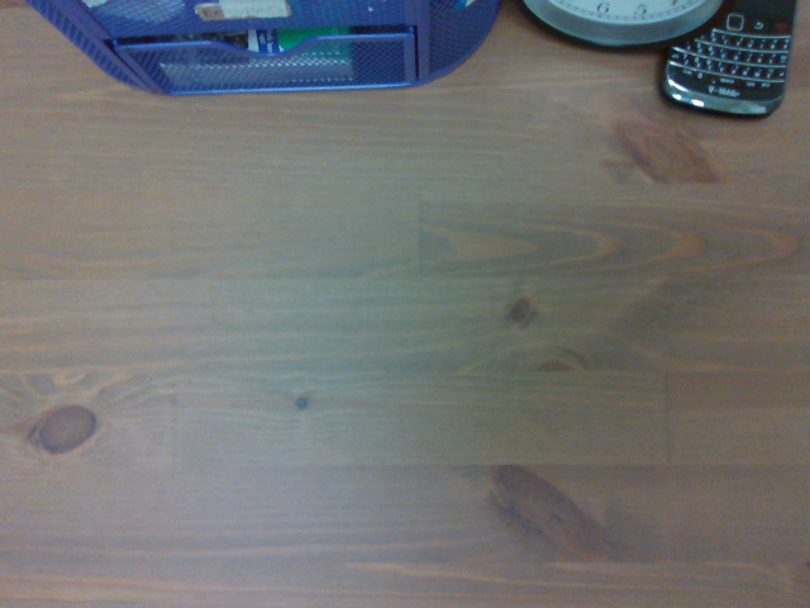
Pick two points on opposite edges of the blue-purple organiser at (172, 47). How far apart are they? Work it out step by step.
Actual size ≈ 21.1 cm
Edge pixels: (79, 47), (477, 47)
Size in pixels = 477 - 79 = 398 px
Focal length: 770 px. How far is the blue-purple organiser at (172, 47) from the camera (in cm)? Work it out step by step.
Distance from the camera = focal length * actual size / size in pixels = 770 * 21.1 / 398 = 40.8 cm
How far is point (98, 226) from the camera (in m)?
0.44
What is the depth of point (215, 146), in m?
0.44
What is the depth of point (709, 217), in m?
0.42
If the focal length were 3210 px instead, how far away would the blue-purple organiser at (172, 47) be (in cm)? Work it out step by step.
Distance from the camera = focal length * actual size / size in pixels = 3210 * 21.1 / 398 = 170.2 cm
